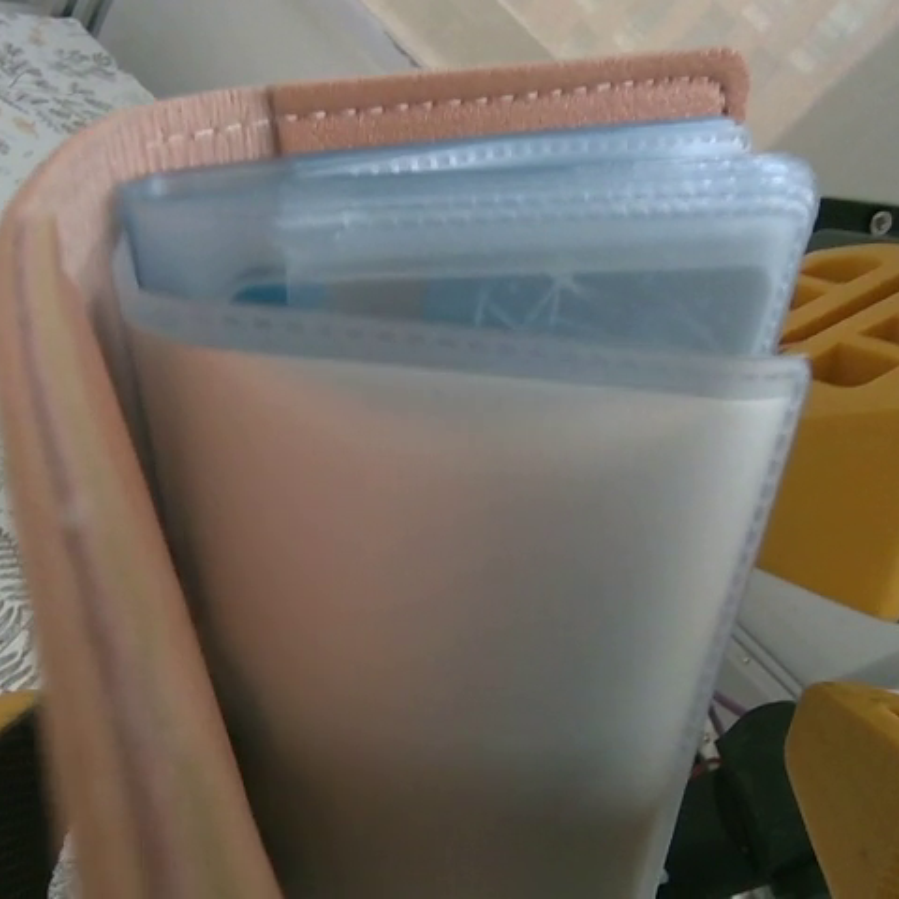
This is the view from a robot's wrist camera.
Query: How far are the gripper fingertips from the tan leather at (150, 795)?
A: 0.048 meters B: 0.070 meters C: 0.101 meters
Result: A
